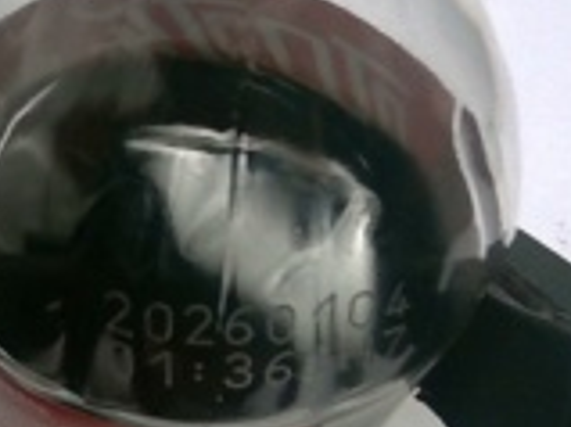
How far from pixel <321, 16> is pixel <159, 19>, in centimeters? Roughly 1.3 centimeters.
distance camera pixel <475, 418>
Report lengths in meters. Roughly 0.096 meters.
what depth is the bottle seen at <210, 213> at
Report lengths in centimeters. Roughly 6.3 centimeters.
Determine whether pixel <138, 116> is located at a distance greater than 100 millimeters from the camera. No.
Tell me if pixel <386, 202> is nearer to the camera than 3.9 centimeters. No.
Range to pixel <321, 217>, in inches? Roughly 2.6 inches.
